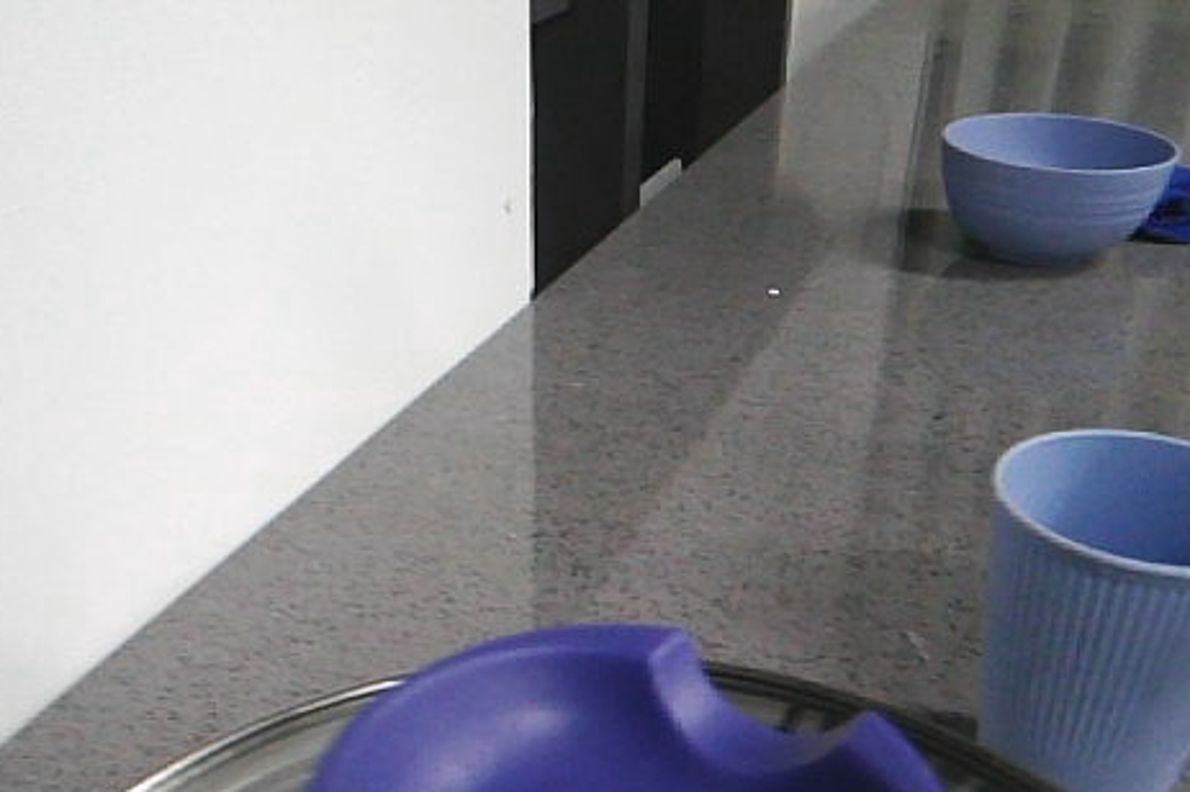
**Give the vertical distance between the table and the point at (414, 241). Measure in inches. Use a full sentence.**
Relative to the table, the height of the point at (414, 241) is 2.9 inches.

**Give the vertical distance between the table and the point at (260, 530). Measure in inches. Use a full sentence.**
Measured up from the table, the point at (260, 530) is at 0.0 inches.

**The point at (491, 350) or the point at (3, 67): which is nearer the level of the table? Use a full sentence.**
The one that's lower is the point at (491, 350).

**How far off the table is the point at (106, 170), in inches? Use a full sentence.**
Measured up from the table, the point at (106, 170) is at 6.2 inches.

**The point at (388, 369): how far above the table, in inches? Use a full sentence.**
Relative to the table, the height of the point at (388, 369) is 0.9 inches.

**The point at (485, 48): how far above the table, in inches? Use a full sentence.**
The point at (485, 48) is 5.7 inches above the table.

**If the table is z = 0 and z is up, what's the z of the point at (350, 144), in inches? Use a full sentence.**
Relative to the table, the height of the point at (350, 144) is 5.2 inches.

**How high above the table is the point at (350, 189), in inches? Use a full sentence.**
The point at (350, 189) is 4.5 inches above the table.

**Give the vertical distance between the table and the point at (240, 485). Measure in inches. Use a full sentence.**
Relative to the table, the height of the point at (240, 485) is 0.9 inches.

